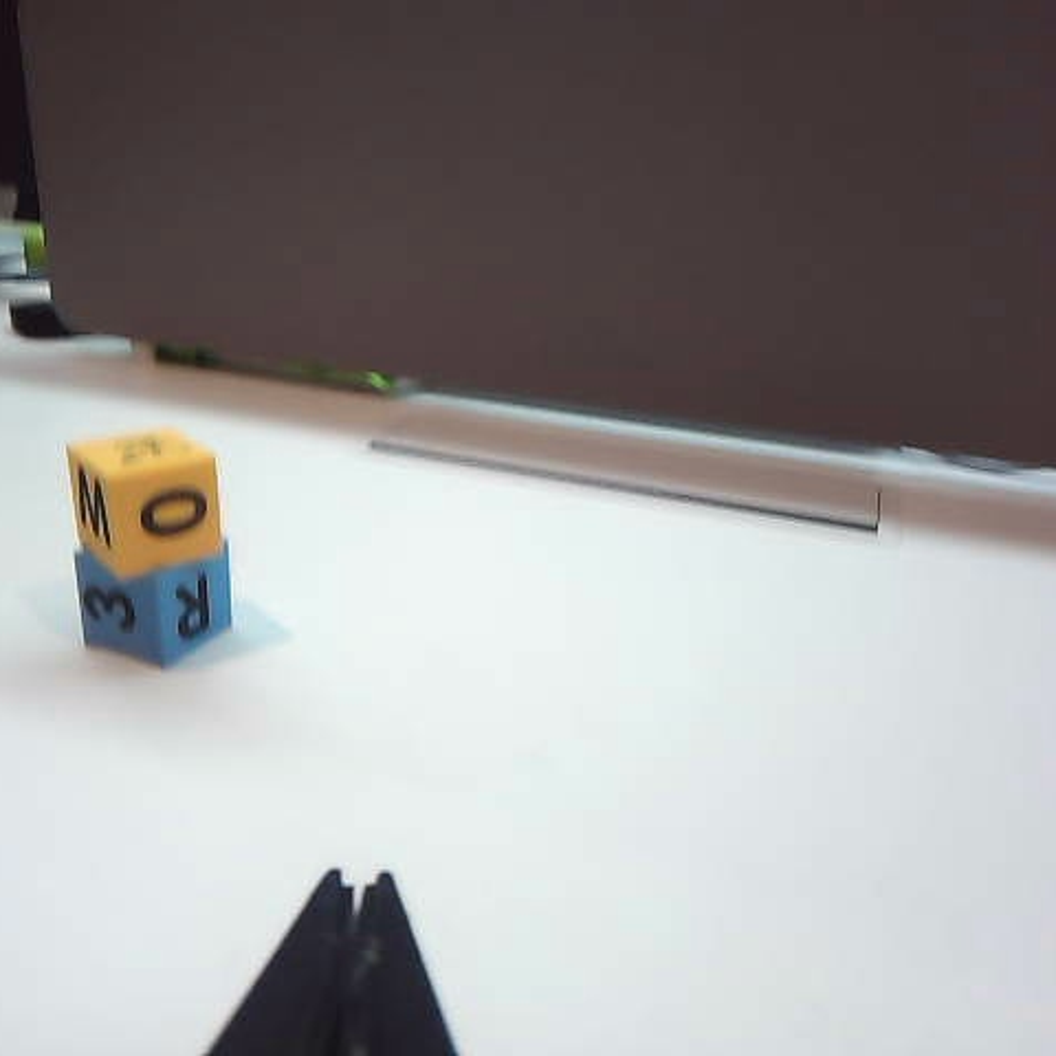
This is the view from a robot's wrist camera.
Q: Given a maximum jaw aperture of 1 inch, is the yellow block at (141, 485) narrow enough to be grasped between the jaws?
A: no
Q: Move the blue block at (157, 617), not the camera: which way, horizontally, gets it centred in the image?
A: right
